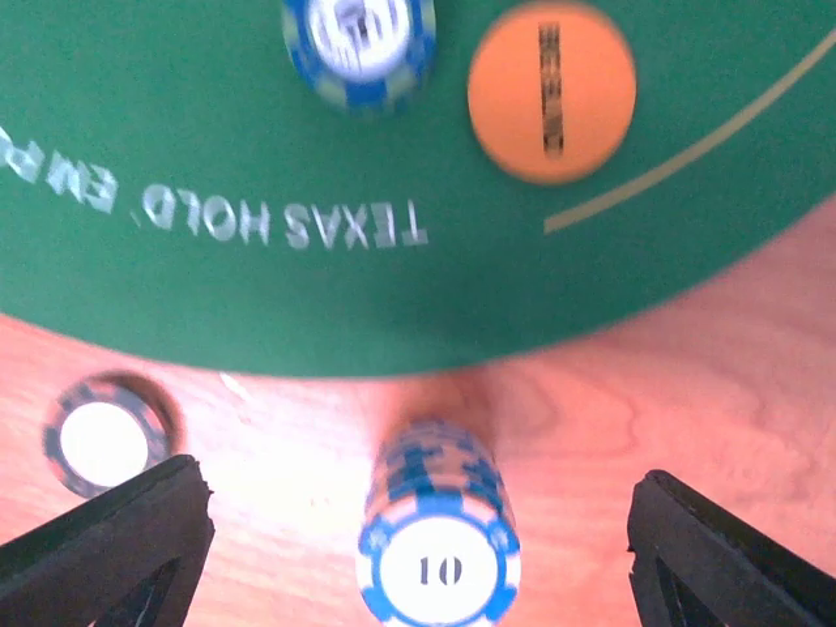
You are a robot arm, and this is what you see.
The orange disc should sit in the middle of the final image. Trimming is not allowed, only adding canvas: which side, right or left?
right
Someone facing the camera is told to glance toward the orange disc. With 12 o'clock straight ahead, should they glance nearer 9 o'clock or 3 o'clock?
9 o'clock
